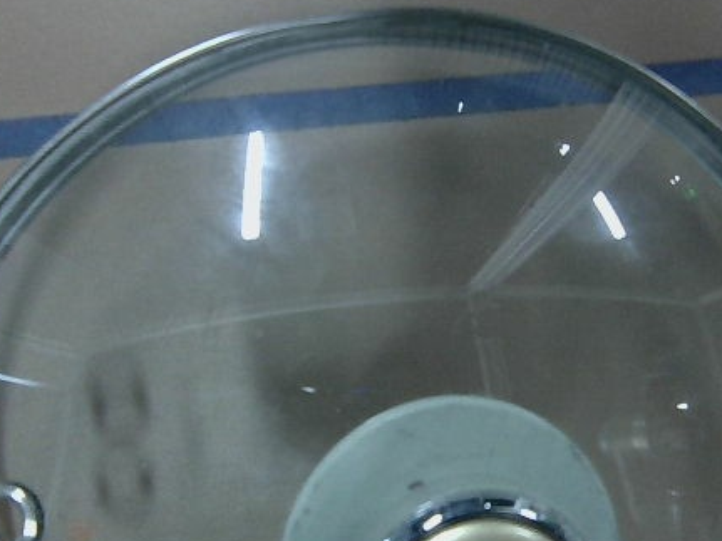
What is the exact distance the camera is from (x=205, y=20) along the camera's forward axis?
0.693 feet

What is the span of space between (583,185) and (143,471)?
0.470ft

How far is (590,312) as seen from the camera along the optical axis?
21.3 centimetres

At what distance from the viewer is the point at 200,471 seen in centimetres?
21.1

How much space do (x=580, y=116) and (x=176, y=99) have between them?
10.8 centimetres

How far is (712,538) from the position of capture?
215mm

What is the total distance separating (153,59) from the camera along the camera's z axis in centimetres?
21.1

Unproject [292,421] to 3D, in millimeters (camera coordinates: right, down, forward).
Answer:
(-19, 41, 212)

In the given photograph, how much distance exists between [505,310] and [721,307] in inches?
2.44

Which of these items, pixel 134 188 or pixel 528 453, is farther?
pixel 134 188

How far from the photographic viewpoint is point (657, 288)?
213 millimetres

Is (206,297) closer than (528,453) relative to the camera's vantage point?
No

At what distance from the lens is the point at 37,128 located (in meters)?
0.211

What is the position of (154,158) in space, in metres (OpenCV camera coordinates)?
(-0.054, -0.029, 0.209)

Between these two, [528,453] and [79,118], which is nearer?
[528,453]

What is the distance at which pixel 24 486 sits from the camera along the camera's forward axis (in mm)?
210

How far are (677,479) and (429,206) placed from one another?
0.106m

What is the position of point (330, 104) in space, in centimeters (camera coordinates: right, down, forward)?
(-0.8, -4.4, 21.1)

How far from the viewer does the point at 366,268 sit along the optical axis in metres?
0.211

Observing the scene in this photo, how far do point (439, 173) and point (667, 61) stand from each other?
71 millimetres
